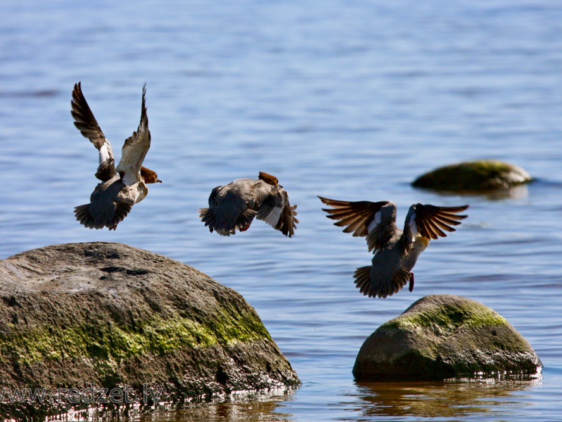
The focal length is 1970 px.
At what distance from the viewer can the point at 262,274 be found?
2286 cm

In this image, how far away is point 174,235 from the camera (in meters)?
26.5

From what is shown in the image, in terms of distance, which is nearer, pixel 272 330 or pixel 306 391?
pixel 306 391

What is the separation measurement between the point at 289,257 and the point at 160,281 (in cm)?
1061

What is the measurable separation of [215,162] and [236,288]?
589 inches

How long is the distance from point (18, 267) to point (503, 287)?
9.21 metres

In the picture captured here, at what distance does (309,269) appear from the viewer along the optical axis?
23.2 metres

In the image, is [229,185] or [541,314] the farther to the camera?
[541,314]

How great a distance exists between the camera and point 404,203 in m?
30.2

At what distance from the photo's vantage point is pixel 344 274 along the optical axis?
22780mm

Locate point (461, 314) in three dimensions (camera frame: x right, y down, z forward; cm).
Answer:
(146, 83, 1593)

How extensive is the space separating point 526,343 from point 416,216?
1.81m

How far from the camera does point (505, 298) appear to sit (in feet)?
68.4

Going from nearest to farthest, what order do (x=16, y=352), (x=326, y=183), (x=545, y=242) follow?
(x=16, y=352) < (x=545, y=242) < (x=326, y=183)

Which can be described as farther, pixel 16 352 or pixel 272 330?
pixel 272 330

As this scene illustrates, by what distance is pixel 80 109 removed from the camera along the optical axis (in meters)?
16.6

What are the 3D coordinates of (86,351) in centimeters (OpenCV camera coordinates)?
(-127, 92, 1285)

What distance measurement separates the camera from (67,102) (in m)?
52.5

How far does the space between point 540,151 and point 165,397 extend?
86.4 feet

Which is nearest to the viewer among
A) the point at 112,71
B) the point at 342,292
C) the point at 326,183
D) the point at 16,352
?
the point at 16,352

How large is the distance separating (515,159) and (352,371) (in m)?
22.2

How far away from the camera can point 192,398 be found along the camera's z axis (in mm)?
13775

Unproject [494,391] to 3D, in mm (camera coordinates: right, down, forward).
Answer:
(1610, 1361, 14880)
